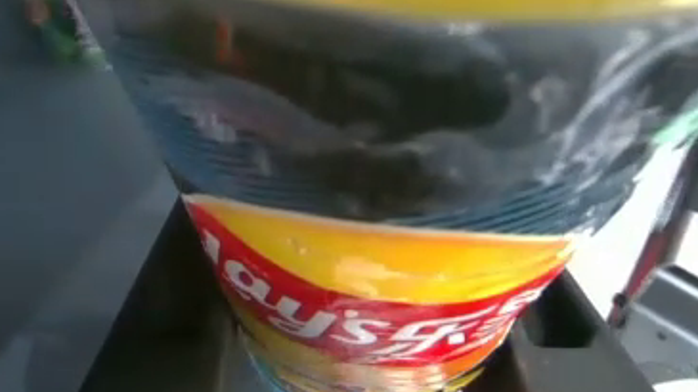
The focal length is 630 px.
depth from camera for pixel 77,335
Reply in plain English.
Answer: Roughly 251 millimeters from the viewpoint.
depth from camera for pixel 52,366
Reply in plain English.
Answer: Roughly 243 millimeters from the viewpoint.
depth from camera for pixel 35,308
Reply in plain English.
Answer: Roughly 253 millimeters from the viewpoint.
depth from camera for pixel 37,87
Reply in plain English.
Answer: Roughly 308 millimeters from the viewpoint.
depth from camera for pixel 685,251
Reply in plain English.
Answer: Roughly 468 millimeters from the viewpoint.
depth from camera for pixel 8,280
Reply in plain English.
Answer: Roughly 257 millimeters from the viewpoint.
Can you measure pixel 37,87 to pixel 77,335? Reply in plain English.
Answer: My estimate is 136 millimeters.
How far is pixel 71,370 from me, looking through this camera? Reply in plain English.
Answer: 244 millimeters or so.
